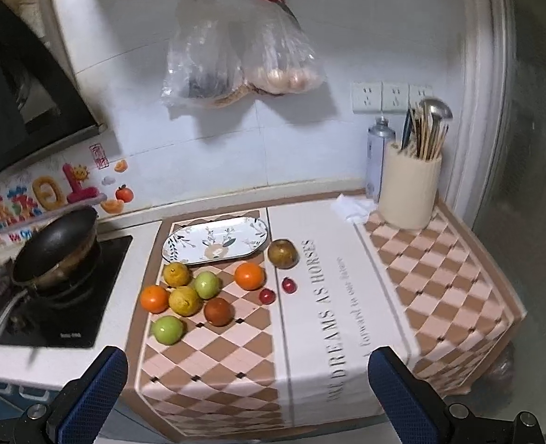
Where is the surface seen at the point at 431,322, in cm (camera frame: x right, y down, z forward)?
(32.2, 18.6, 48.7)

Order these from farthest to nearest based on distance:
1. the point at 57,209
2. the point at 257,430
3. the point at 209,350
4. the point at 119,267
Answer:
the point at 57,209 > the point at 119,267 > the point at 257,430 > the point at 209,350

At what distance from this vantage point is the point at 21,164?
0.600m

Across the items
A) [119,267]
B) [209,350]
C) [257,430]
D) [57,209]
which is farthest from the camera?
[57,209]

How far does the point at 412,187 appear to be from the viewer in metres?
0.645

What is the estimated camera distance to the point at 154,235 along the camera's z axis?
0.805m

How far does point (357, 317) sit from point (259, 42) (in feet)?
2.003

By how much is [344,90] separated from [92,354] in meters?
0.890

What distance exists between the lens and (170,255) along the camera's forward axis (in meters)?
0.699

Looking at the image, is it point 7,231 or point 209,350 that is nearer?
point 209,350

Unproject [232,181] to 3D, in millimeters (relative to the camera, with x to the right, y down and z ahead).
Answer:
(-117, -121, 844)

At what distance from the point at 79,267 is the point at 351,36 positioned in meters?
0.898

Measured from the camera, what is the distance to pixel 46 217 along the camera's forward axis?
31.68 inches

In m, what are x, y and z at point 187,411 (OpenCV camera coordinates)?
(-0.166, 0.371, 0.462)

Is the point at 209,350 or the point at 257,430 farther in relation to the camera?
the point at 257,430

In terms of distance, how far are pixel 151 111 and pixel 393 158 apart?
2.044 ft

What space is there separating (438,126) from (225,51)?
0.511m

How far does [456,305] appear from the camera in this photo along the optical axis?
19.94 inches

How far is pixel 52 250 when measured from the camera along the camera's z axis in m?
0.688

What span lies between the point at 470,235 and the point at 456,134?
30.9 centimetres

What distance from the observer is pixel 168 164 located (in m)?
0.784

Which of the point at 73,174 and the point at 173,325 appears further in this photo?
the point at 73,174

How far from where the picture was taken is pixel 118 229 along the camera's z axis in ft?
2.825
